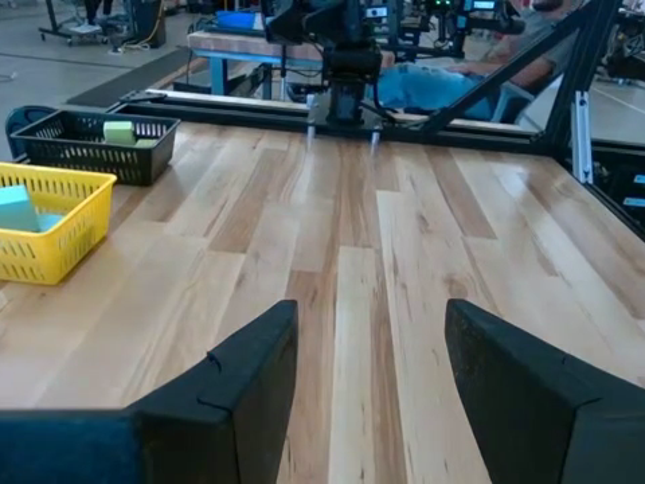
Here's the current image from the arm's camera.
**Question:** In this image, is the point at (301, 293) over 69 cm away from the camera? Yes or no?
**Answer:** No

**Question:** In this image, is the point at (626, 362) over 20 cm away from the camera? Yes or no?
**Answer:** Yes

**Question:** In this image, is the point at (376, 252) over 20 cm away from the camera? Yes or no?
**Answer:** Yes

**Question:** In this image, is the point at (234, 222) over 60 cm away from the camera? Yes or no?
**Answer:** No

